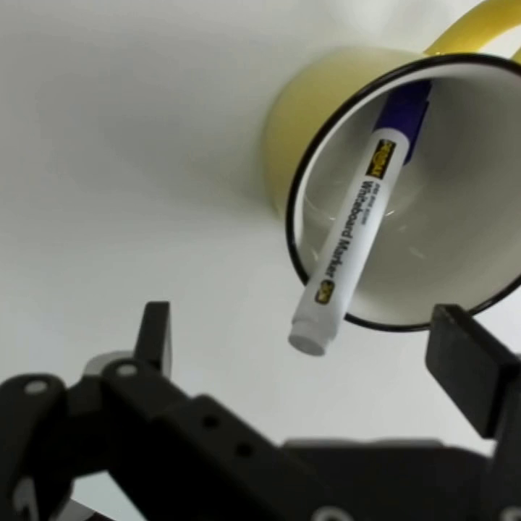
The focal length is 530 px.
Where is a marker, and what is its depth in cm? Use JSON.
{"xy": [323, 302], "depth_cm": 15.9}
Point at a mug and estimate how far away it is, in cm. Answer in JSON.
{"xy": [487, 187], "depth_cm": 20.4}
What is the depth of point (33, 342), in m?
0.29
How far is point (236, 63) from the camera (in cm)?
23.3
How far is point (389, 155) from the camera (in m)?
0.18
